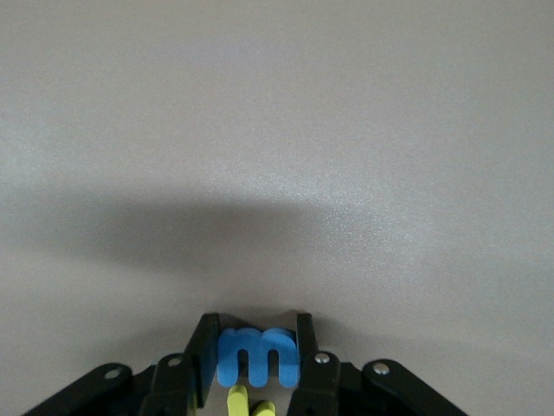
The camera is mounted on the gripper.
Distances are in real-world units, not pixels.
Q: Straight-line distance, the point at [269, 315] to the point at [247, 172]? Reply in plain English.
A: approx 2.6 inches
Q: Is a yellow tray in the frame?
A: no
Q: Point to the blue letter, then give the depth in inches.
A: [257, 355], 5.5 inches
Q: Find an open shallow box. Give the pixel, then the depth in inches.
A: I can't spot any open shallow box.
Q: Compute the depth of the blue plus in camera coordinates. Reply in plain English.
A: I can't see the blue plus here.
